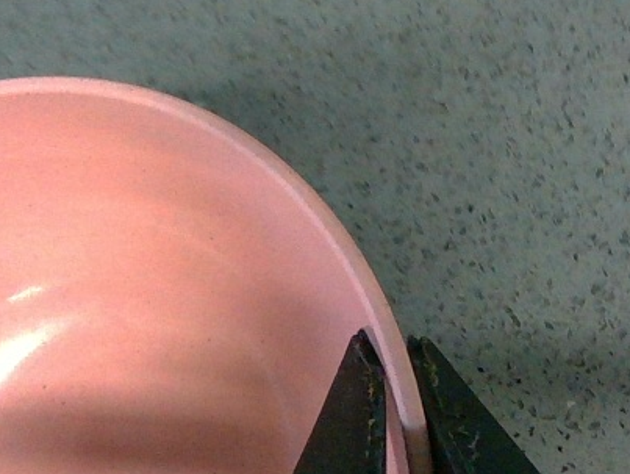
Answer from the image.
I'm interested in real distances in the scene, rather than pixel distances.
distance from the point at (x=435, y=208) to the point at (x=57, y=310) is roughly 10.8 cm
The distance from the point at (x=155, y=415) to the point at (x=563, y=207) is 12.6 cm.
Of the two, the point at (x=435, y=208) and the point at (x=57, y=310), the farther is the point at (x=435, y=208).
From where the picture was taken, the point at (x=204, y=105) is about 21.0 cm away.
The segment joining the point at (x=64, y=226) and the point at (x=225, y=321) has a length of 4.1 cm.
The point at (x=64, y=226) appears at a camera distance of 13.7 cm.
In camera coordinates, the point at (x=155, y=415) has a depth of 14.0 cm.
Measured from the camera, the point at (x=225, y=321) is 13.8 cm away.
